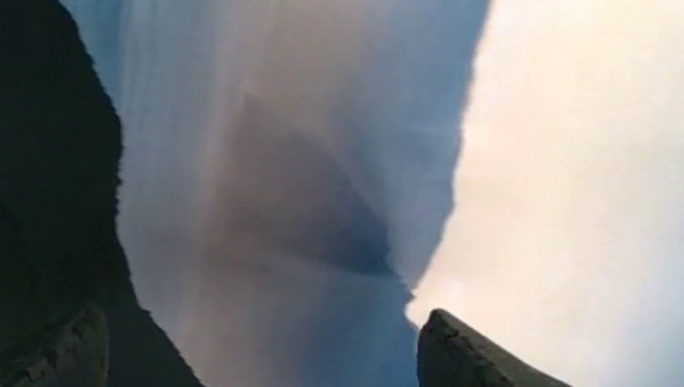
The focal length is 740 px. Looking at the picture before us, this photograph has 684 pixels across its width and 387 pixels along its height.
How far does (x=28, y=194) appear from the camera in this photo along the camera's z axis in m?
0.138

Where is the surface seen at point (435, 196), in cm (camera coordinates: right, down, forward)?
(1.9, 0.1, 15.3)

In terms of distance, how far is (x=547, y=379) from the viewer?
0.106 meters

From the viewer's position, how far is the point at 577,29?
141 mm

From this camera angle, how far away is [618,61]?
146 mm

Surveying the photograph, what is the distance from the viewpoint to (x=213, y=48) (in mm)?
131

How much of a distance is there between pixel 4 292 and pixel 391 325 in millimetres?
85

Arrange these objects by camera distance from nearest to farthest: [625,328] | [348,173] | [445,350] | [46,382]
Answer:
[46,382], [445,350], [348,173], [625,328]

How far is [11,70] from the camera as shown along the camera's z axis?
0.125 metres

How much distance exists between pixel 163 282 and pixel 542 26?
90 millimetres

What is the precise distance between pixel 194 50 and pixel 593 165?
8.4 cm

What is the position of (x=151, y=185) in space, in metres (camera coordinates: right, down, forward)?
(-0.037, -0.001, 0.141)

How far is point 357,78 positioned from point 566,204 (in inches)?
2.15

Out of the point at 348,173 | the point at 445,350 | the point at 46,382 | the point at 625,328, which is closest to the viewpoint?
the point at 46,382

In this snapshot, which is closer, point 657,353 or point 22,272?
point 22,272

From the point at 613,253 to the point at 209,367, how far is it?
94 mm

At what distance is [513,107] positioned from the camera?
147 mm

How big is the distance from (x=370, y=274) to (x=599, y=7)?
0.068 meters

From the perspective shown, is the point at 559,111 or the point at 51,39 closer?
the point at 51,39

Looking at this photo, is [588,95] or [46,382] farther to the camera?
[588,95]

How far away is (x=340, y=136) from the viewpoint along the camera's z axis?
0.470 feet

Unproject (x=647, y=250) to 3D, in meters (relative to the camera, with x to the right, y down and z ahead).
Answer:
(0.068, 0.013, 0.170)

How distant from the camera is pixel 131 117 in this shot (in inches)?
5.26
